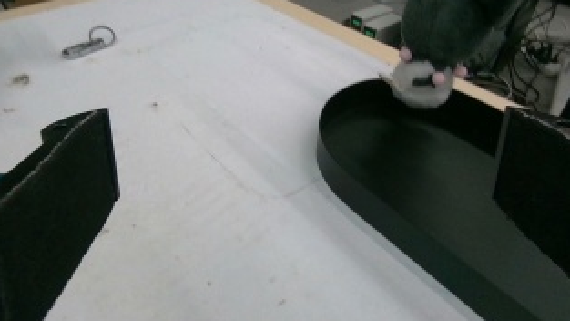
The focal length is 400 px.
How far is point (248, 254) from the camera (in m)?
0.253
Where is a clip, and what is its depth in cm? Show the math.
Position in the image: (95, 44)
Endpoints: (63, 51), (114, 31)
Size in the image = √((114 - 63)² + (51 - 31)²) = 55 px
Physical size ≈ 7.0 cm
Distance from the camera = focal length · physical size / size in the image = 400 · 7.0 / 55 = 50.9 cm
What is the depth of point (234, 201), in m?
0.288
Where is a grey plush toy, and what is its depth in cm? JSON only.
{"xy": [459, 4], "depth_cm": 27.2}
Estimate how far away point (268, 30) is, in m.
0.521
